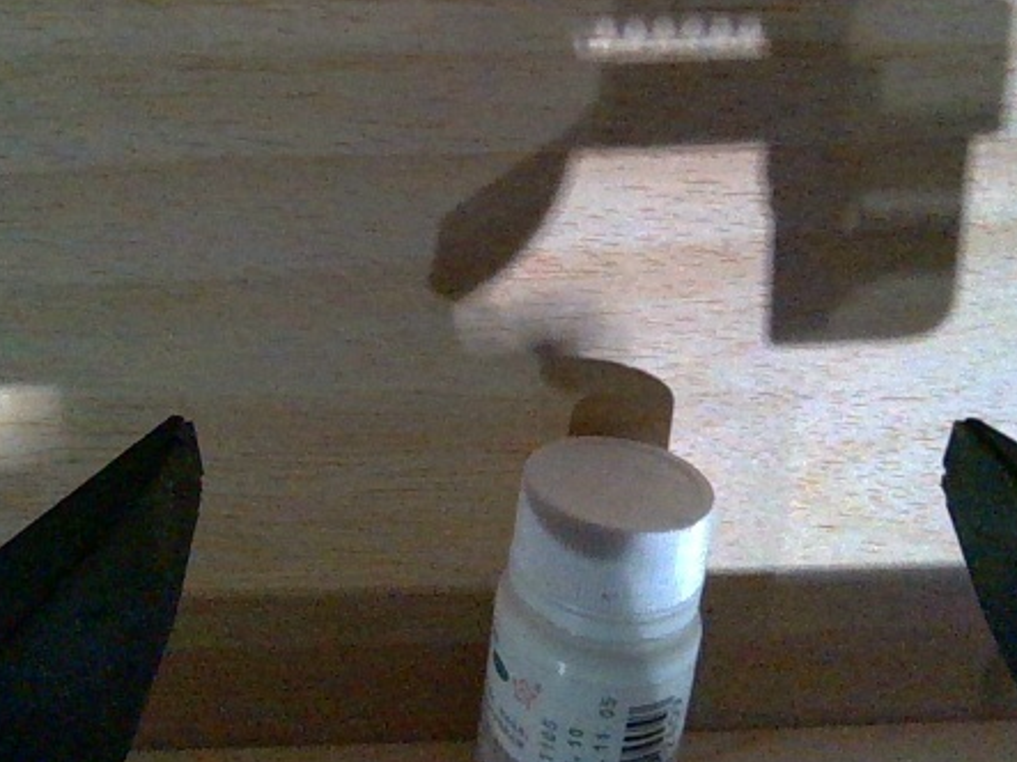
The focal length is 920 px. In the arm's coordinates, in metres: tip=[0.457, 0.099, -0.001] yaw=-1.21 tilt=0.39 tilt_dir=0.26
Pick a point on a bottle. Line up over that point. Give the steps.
Bottle: at (602, 609)
Going straight down, the gripper lands at: (535, 372)
Offset right in the picture ≈ 0.008 m
Offset up in the picture ≈ -0.025 m
Picture right, in the arm's axes = (cos(yaw), sin(yaw)) = (cos(-1.21), sin(-1.21)) = (0.353, -0.936)
Picture up, in the arm's axes = (-sin(yaw), cos(yaw)) = (0.936, 0.353)
Move = offset right × picture right + offset up × picture up = 0.008 × (0.353, -0.936) + (-0.025) × (0.936, 0.353) = (-0.021, -0.016) m
Goal = tip + move = (0.457, 0.099) + (-0.021, -0.016) = (0.436, 0.083) m
Distance to move = √((-0.021)² + (-0.016)²) = 0.026 m
Lined up already (within 0.02 m)? 0.026 ≥ 0.02, so no
